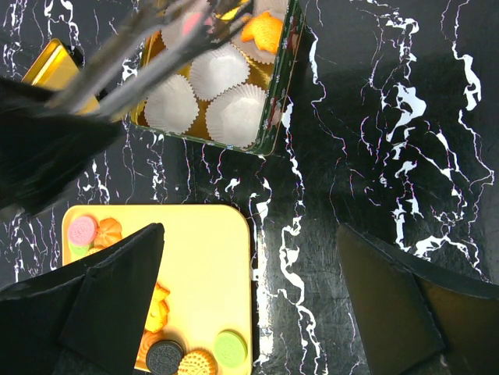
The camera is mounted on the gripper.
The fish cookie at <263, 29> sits 26.6 cm from the gripper's fingertips.
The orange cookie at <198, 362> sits 29.9 cm from the gripper's fingertips.
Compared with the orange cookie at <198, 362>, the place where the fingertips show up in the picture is higher.
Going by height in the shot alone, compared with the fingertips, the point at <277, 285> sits lower.
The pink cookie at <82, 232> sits 38.5 cm from the gripper's fingertips.
